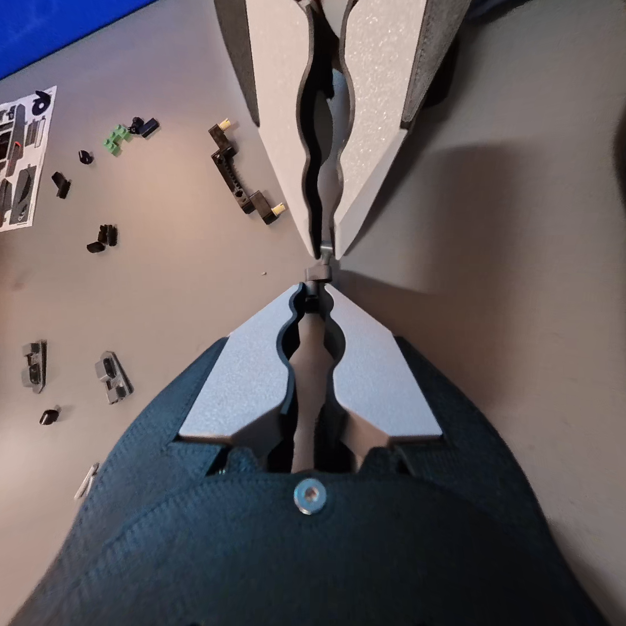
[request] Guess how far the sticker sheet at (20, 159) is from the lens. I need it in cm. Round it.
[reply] About 25 centimeters
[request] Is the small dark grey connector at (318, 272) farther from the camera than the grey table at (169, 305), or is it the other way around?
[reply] The grey table
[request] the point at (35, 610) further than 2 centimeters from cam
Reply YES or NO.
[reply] YES
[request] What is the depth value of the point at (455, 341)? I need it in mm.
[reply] About 134 millimeters
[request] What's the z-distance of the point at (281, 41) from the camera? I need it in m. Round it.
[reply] About 0.10 meters
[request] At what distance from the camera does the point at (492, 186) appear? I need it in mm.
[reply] About 142 millimeters
